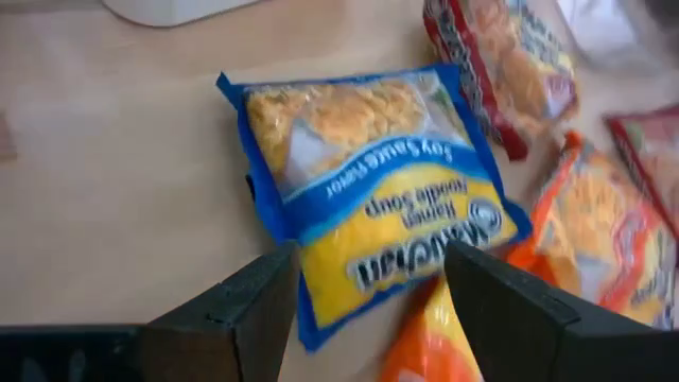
1. If the robot picked up the orange Maruchan packet @ <430, 357>, would it need to carry it left or right to reach the orange-yellow Maruchan packet @ <599, 250>?
right
2. left or right: which way does the blue-and-yellow packet @ <376, 175> go to reach the orange-yellow Maruchan packet @ <599, 250>?
right
3. To get to the blue-and-yellow packet @ <376, 175>, does the orange Maruchan packet @ <430, 357> need to travel up or down in the frame?
up
